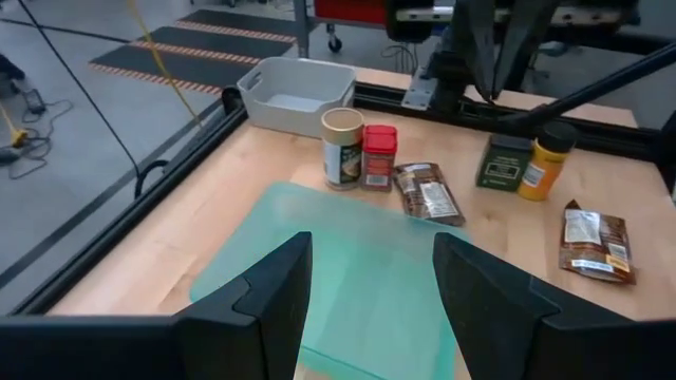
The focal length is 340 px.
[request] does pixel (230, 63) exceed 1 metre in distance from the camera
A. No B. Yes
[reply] B. Yes
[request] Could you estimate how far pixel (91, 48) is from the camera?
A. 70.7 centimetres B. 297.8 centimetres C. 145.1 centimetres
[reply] B. 297.8 centimetres
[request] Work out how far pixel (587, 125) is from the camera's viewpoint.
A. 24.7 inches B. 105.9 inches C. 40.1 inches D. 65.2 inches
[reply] A. 24.7 inches
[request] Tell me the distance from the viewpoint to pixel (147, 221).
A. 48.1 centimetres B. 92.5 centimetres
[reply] A. 48.1 centimetres
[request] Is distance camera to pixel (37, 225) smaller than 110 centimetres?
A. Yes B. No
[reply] B. No
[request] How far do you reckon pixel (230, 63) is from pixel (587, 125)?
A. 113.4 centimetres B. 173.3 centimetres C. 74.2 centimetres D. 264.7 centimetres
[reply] D. 264.7 centimetres
